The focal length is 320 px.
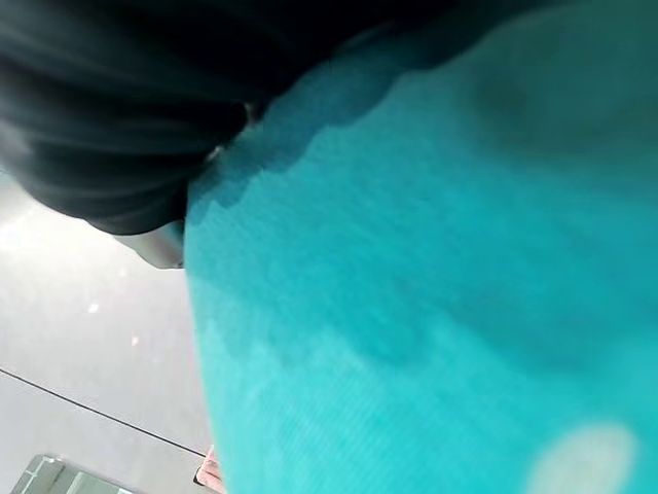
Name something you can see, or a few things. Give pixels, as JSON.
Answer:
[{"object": "teal garment", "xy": [432, 287]}]

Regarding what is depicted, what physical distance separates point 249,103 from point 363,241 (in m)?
0.039

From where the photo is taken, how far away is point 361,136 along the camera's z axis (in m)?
0.066

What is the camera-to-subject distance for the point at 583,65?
0.055 metres

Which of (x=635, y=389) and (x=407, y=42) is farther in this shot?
(x=407, y=42)

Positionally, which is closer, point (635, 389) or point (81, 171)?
point (635, 389)

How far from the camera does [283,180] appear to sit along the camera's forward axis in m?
0.071

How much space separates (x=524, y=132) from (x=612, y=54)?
0.058 feet

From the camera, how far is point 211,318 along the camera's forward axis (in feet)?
0.266

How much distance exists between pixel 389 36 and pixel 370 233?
39 mm

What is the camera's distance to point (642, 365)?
37 millimetres

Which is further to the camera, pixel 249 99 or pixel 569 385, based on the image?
pixel 249 99

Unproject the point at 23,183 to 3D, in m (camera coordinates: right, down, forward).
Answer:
(-0.065, -0.017, 0.072)

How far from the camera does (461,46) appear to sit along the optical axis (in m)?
0.060

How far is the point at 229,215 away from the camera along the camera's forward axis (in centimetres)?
7.9

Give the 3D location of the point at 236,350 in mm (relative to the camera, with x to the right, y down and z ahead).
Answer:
(-17, 19, 70)

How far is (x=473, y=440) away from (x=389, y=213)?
3.9 centimetres

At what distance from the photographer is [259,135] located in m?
0.073
